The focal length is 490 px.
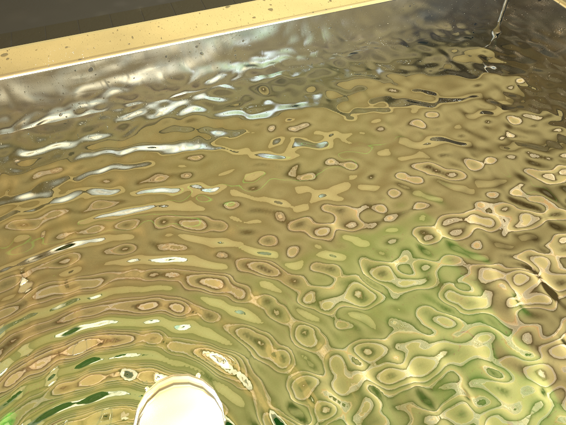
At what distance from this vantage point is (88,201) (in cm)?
80

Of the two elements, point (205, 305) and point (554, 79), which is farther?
point (554, 79)

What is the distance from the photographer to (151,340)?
2.12ft

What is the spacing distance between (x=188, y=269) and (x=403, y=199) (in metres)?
0.36

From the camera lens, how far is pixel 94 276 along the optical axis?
708 mm

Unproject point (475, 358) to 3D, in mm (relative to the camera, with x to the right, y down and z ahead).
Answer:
(245, 195, 624)

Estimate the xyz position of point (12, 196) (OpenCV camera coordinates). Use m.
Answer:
(-0.45, -0.01, 0.82)

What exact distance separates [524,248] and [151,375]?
0.56 meters

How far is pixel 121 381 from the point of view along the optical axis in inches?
24.2

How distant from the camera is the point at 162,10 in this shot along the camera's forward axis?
2481 mm

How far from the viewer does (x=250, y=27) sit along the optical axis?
94cm

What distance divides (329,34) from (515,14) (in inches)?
17.5

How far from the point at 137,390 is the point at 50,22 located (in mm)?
2346

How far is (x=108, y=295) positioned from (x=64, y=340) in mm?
81

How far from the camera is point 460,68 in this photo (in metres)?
1.04

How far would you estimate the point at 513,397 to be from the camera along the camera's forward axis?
0.59m

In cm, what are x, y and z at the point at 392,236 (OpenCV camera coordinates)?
(17, 5, 75)

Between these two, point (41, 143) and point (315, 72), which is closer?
point (41, 143)

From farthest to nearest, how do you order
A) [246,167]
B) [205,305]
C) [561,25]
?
[561,25] > [246,167] > [205,305]

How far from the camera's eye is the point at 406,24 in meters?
1.06

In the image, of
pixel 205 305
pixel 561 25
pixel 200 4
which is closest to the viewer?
pixel 205 305

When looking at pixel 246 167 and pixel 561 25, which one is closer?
pixel 246 167

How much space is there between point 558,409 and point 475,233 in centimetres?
27
